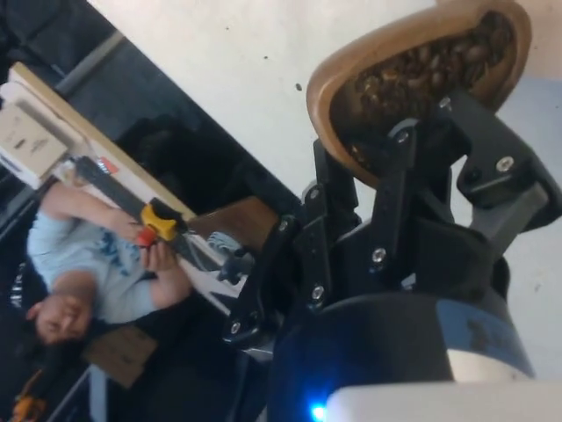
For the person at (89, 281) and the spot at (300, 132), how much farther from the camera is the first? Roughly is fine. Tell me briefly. Around 1.3 m, I think.
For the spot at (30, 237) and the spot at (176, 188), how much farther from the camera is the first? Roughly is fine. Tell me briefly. Around 0.3 m, I think.
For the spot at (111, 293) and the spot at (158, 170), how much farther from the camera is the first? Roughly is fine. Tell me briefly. Around 0.4 m, I think.
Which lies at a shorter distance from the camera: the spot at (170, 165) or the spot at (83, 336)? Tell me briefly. The spot at (170, 165), it seems.
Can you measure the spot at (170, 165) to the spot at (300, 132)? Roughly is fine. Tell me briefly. Around 0.9 m, point to point.
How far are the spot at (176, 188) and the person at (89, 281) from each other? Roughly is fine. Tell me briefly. roughly 0.6 m
